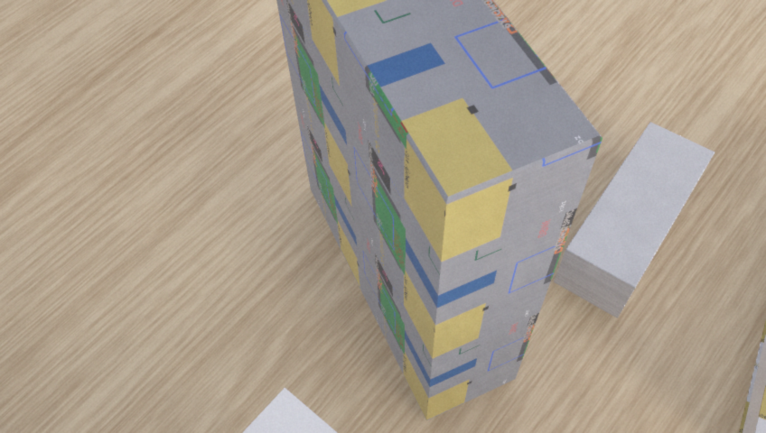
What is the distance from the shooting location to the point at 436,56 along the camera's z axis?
0.25 metres

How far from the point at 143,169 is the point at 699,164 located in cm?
33.6

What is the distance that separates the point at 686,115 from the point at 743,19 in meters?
0.11

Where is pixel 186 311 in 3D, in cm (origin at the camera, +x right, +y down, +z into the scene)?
(-11.1, 5.4, 42.8)

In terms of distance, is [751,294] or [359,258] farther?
[751,294]

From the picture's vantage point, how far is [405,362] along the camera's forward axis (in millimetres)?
385

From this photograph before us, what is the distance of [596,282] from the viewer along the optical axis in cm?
40.6

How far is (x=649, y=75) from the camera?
1.691 ft

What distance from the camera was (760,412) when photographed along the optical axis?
0.36 metres

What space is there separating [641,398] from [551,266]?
14.5cm

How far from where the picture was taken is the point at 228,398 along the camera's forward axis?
40.0 cm

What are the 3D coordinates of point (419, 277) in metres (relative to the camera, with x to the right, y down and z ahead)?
(0.014, 0.023, 0.284)

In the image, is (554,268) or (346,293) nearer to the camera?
(554,268)

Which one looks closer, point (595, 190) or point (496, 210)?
point (496, 210)

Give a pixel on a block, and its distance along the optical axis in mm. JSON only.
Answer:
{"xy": [631, 218], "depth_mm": 410}

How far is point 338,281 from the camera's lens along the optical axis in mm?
436

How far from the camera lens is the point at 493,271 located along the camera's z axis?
0.27 meters

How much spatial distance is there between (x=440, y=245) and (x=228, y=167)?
27.0 cm
